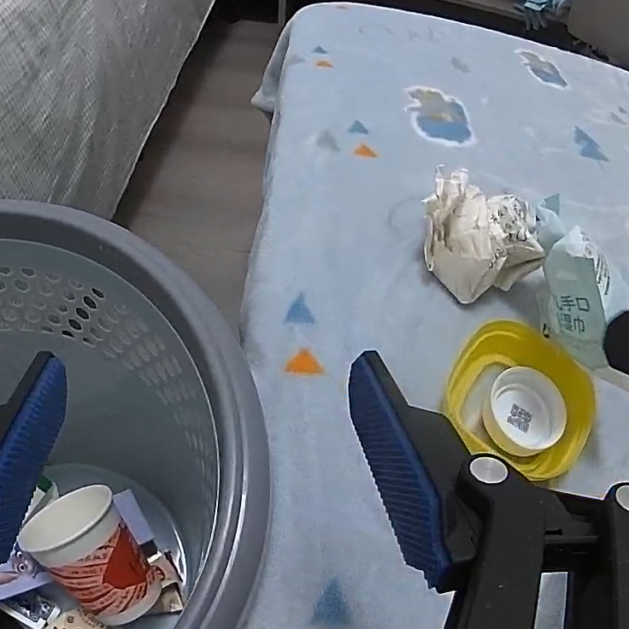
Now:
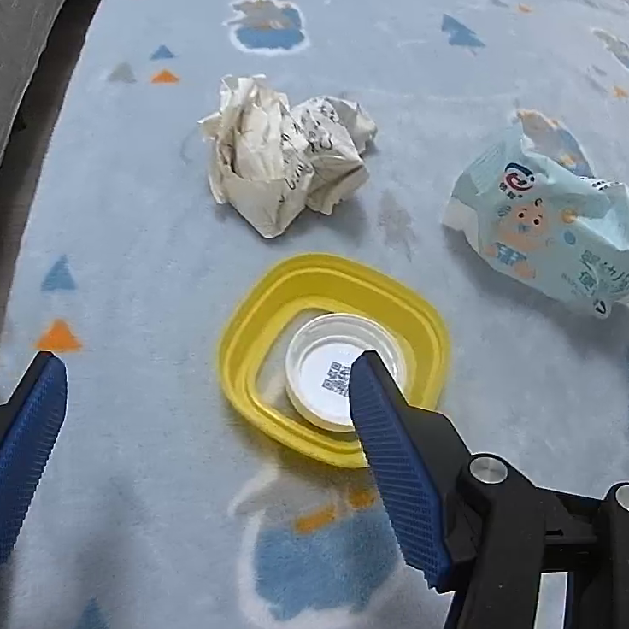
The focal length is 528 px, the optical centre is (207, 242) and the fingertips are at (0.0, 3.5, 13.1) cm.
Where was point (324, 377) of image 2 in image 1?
[508, 415]
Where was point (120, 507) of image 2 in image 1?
[361, 508]
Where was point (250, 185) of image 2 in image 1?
[460, 259]
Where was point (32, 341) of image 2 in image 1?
[280, 364]
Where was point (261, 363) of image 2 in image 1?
[464, 402]
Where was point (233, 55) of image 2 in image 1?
[418, 141]
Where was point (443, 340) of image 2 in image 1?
[592, 398]
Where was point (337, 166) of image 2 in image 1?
[524, 254]
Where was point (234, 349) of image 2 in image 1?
[454, 388]
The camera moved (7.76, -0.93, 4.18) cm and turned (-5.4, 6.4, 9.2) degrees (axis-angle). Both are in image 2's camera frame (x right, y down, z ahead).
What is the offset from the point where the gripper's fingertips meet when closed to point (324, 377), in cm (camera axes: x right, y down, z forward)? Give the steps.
In image 1: (508, 415)
Lens distortion: too large to triangulate
Depth ≈ 17.0 cm
Right of the camera ≈ 3.9 cm
Down from the camera ≈ 4.5 cm
From the fingertips = (right, down, depth) - fingertips = (3.9, 4.5, 17.0) - (0.0, 3.5, 13.1) = (3.9, 1.0, 3.9) cm
Between the fingers? no
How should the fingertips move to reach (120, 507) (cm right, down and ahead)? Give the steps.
In image 1: (361, 508)
Lens distortion: too large to triangulate
Depth ≈ 14.8 cm
Right of the camera ≈ -2.7 cm
Down from the camera ≈ 8.2 cm
From the fingertips = (right, down, depth) - fingertips = (-2.7, 8.2, 14.8) - (0.0, 3.5, 13.1) = (-2.7, 4.7, 1.7) cm
Between the fingers? no
